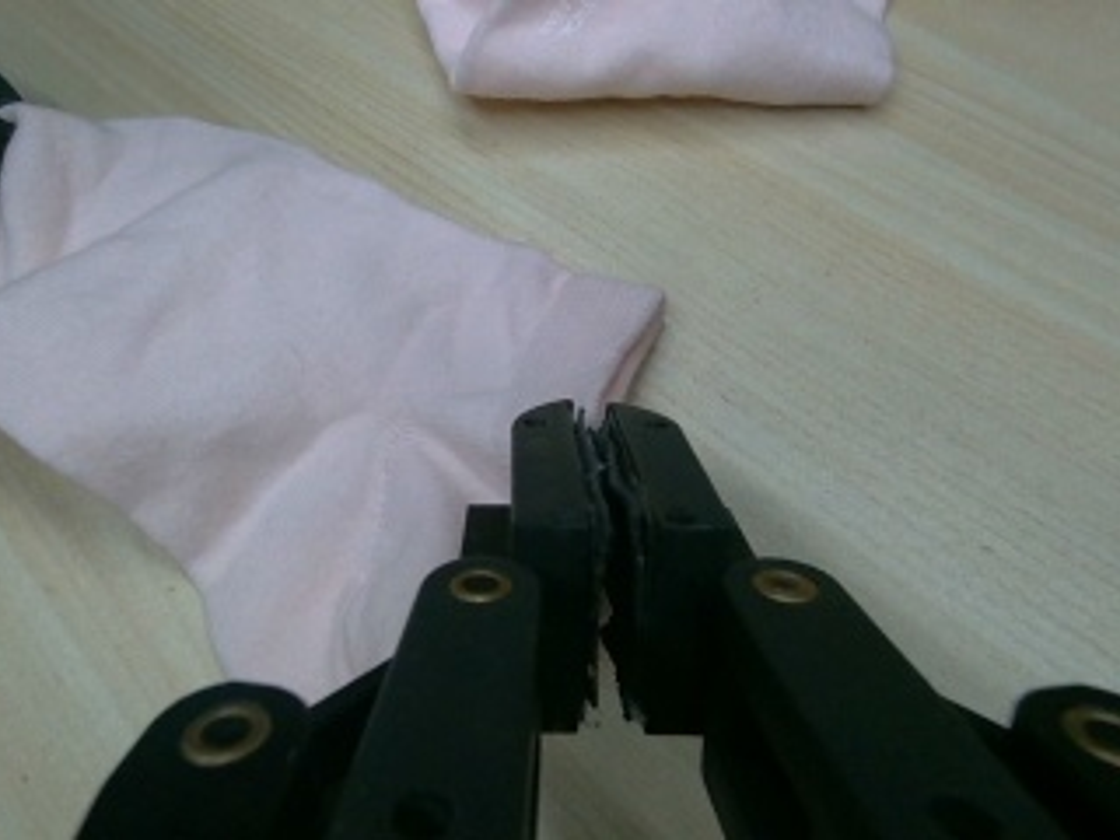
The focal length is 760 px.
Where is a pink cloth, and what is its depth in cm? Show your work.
Position in the image: (754, 50)
Opposite edges: (435, 52), (890, 52)
Apparent span = 890 - 435 = 455 px
Physical span ≈ 9.0 cm
Depth = focal length * physical span / apparent span = 760 * 9.0 / 455 = 15.0 cm
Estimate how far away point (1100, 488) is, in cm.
11.3
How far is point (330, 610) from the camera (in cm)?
10.1
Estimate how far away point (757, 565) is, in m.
0.073
